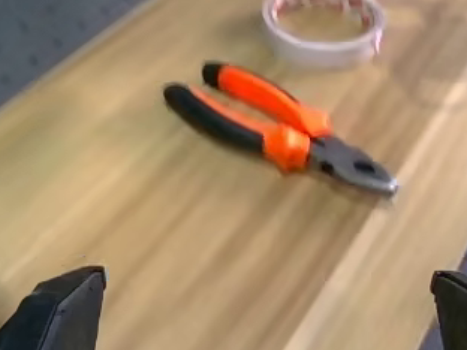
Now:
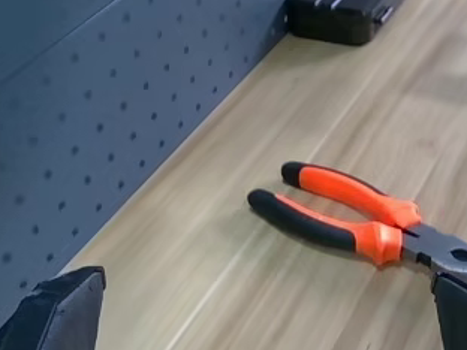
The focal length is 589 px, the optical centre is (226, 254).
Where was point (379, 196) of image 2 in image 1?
[294, 104]
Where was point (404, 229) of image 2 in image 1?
[313, 138]
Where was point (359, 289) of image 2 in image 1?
[261, 191]
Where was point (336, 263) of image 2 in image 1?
[241, 164]
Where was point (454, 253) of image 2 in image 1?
[356, 165]
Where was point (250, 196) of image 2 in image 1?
[167, 91]
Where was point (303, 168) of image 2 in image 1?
[223, 68]
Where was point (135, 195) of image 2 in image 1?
[48, 75]
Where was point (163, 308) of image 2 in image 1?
[61, 188]
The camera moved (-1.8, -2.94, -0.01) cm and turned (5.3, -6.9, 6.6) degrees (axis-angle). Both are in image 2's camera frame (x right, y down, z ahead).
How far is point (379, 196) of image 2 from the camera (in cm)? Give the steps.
Same point in image 1: (294, 104)
Lens distortion: small
With the camera's turn undone = (294, 104) rotated by (-5.3, 6.9, -6.6) degrees = (350, 148)
Parallax in y = 148 - 196 = -48 px
Pixels from centre = 148 - 254 = -106 px
Depth = (focal length · move down - pixels from centre · move ahead) / parallax = (589 · (-2.94) - (-106) · (-0.01)) / (-48) = (-1731.66 - 1.06) / (-48) = -1732.72 / (-48) = 36.1 cm
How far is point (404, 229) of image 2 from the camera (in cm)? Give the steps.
Same point in image 1: (313, 138)
Lens distortion: small
With the camera's turn undone = (313, 138) rotated by (-5.3, 6.9, -6.6) degrees = (374, 178)
Parallax in y = 178 - 229 = -51 px
Pixels from centre = 178 - 254 = -76 px
Depth = (focal length · move down - pixels from centre · move ahead) / parallax = (589 · (-2.94) - (-76) · (-0.01)) / (-51) = (-1731.66 - 0.76) / (-51) = -1732.42 / (-51) = 34.0 cm
